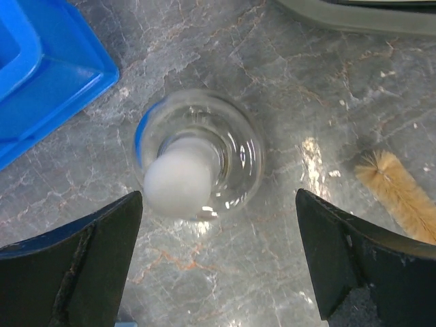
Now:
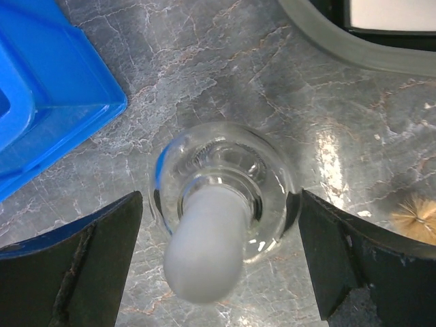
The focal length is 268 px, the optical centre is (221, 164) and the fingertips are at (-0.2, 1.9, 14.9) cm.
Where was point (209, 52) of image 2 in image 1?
[193, 29]
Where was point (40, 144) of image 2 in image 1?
[35, 110]
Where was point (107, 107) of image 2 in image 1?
[101, 76]
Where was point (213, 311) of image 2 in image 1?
[200, 276]
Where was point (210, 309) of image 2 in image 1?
[198, 274]
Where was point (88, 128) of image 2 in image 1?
[82, 97]
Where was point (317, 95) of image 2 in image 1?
[289, 66]
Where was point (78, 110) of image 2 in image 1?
[76, 72]
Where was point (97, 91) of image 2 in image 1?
[92, 58]
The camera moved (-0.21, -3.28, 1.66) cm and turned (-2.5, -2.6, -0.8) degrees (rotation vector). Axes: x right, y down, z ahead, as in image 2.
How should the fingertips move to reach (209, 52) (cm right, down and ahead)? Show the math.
In image 1: (193, 29)
Lens distortion: small
Corrected for the turn = (193, 29) rotated by (2.5, 2.6, 0.8) degrees = (207, 14)
Parallax in y = 14 − 52 = -38 px
Pixels from centre = 14 − 164 = -150 px
Depth = (focal length × move down − pixels from centre × move ahead) ÷ parallax = (268 × (-3.28) − (-150) × 1.66) ÷ (-38) = (-879.04 − (-249)) ÷ (-38) = -630.04 ÷ (-38) = 16.6 cm
Right of the camera = (x − centre x) × depth ÷ focal length = (209 − 221) × 16.6 ÷ 268 = -0.7 cm
Down from the camera = (y − centre y) × depth ÷ focal length = (52 − 164) × 16.6 ÷ 268 = -6.9 cm
From the fingertips = (right, down, depth) − fingertips = (-0.7, -6.9, 16.6) − (-0.2, 1.9, 14.9) = (-0.5, -8.8, 1.7) cm
Is that point where the fingertips would close? no
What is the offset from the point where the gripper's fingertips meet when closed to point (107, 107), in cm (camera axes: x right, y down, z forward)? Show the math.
In image 1: (101, 76)
Lens distortion: small
Corrected for the turn = (101, 76) rotated by (2.5, 2.6, 0.8) degrees = (115, 63)
Parallax in y = 63 − 107 = -44 px
Pixels from centre = 63 − 164 = -101 px
Depth = (focal length × move down − pixels from centre × move ahead) ÷ parallax = (268 × (-3.28) − (-101) × 1.66) ÷ (-44) = (-879.04 − (-167.66)) ÷ (-44) = -711.38 ÷ (-44) = 16.2 cm
Right of the camera = (x − centre x) × depth ÷ focal length = (107 − 221) × 16.2 ÷ 268 = -6.9 cm
Down from the camera = (y − centre y) × depth ÷ focal length = (107 − 164) × 16.2 ÷ 268 = -3.4 cm
From the fingertips = (right, down, depth) − fingertips = (-6.9, -3.4, 16.2) − (-0.2, 1.9, 14.9) = (-6.7, -5.3, 1.3) cm
Is that point where the fingertips would close? no
